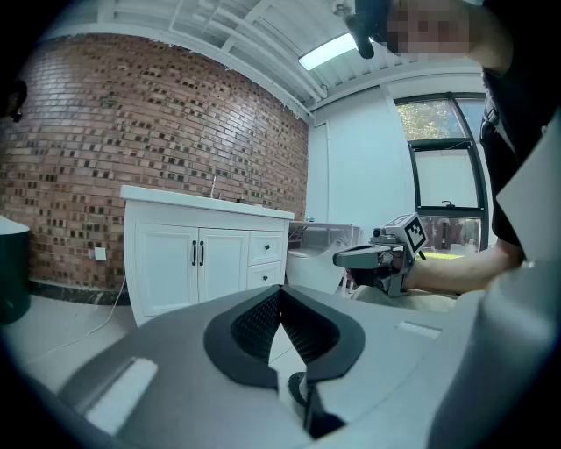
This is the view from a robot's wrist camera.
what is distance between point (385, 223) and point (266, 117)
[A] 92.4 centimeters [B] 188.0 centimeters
[B]
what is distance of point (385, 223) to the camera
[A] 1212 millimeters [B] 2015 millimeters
[A]
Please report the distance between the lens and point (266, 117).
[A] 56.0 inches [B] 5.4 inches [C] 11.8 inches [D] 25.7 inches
[A]
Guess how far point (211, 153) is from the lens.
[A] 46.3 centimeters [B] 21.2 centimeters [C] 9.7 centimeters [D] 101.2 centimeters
[D]
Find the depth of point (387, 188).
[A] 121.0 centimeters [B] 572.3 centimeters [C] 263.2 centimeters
[A]
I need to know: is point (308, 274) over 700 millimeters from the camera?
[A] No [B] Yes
[B]
